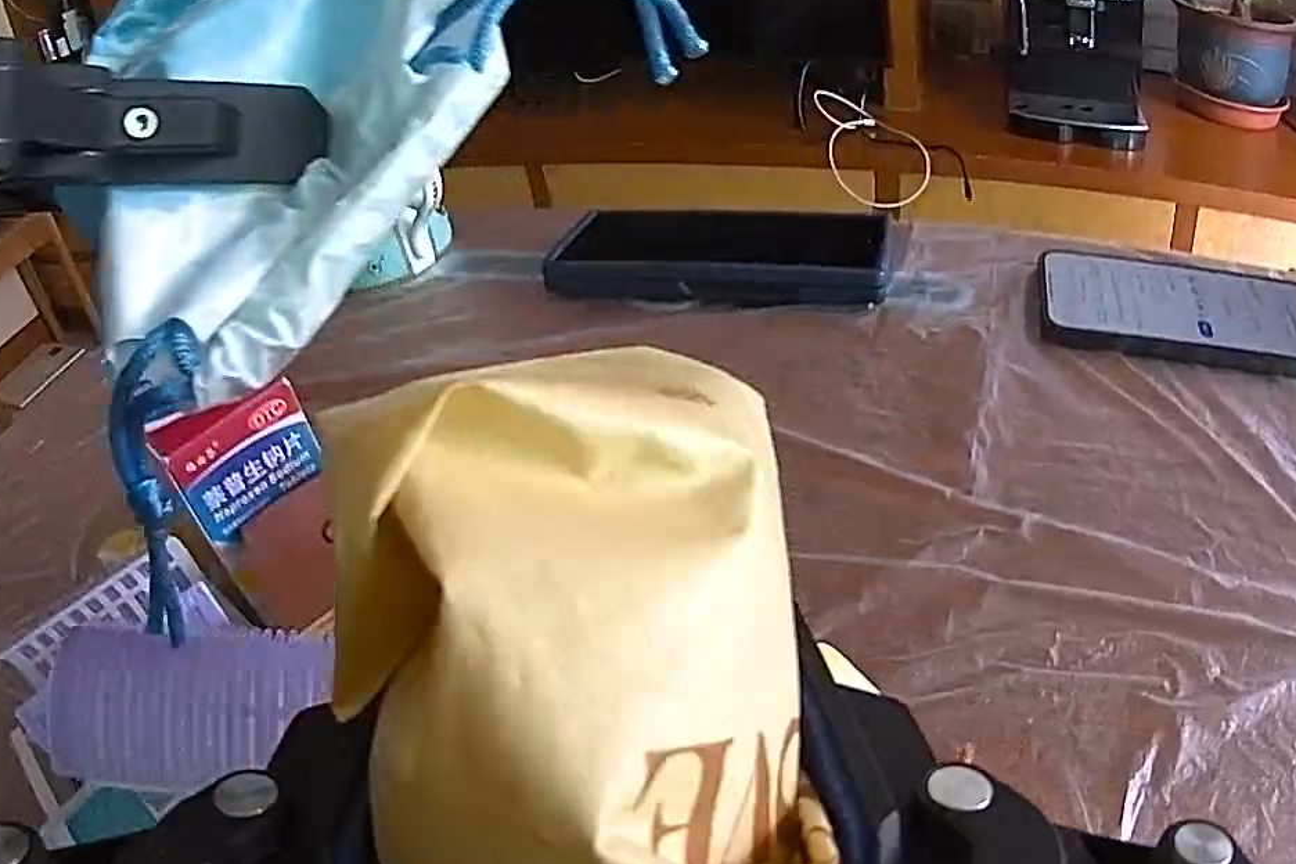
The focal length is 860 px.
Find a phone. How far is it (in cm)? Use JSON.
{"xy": [1191, 315], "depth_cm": 30.0}
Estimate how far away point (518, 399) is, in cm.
8.2
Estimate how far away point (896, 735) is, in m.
0.089
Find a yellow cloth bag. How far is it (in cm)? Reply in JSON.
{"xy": [587, 744], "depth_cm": 7.2}
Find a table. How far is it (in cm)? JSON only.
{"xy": [1129, 605], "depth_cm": 21.5}
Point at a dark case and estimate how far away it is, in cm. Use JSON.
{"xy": [720, 259], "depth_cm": 37.4}
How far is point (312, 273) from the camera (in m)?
0.130
